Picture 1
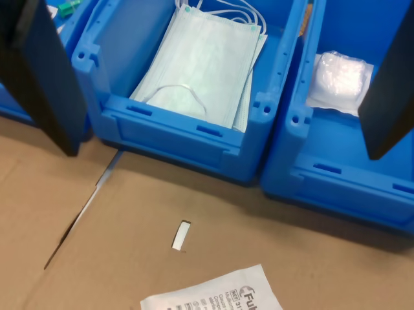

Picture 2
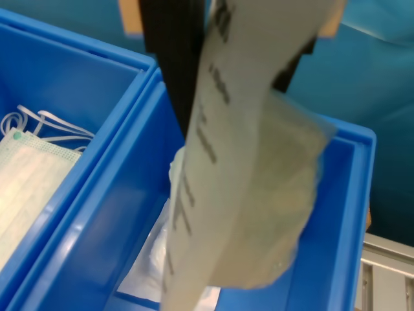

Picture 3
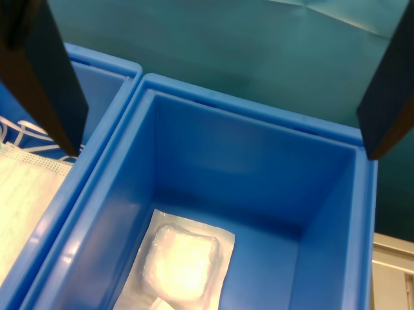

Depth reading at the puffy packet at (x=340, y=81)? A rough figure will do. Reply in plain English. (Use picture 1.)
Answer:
Close to 0.40 m.
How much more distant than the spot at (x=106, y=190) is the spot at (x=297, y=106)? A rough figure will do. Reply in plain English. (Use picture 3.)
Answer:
That's about 0.23 m.
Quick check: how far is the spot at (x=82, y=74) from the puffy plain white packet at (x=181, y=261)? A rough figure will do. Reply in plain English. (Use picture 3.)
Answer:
That's roughly 0.15 m.
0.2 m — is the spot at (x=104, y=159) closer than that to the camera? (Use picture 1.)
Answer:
Nope
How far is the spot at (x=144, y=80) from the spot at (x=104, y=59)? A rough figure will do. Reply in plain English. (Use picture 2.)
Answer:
That's roughly 0.04 m.
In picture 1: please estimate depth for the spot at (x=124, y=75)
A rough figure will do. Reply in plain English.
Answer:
0.36 m, roughly.
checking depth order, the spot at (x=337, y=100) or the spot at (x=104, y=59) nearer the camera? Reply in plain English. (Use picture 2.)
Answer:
Closer: the spot at (x=104, y=59)
